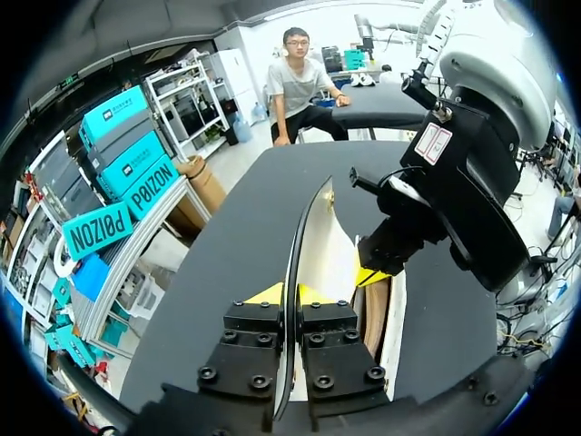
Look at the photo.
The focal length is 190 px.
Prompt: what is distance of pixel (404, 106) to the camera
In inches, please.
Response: It's about 32.9 in away.

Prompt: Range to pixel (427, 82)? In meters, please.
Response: Around 0.061 m.

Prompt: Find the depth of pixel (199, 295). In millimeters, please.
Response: About 347 mm.

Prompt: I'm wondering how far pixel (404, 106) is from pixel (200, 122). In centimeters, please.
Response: I get 311.9 cm.

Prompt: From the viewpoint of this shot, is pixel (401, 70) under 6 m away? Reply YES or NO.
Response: YES

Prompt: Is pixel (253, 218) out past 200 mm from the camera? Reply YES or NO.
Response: YES

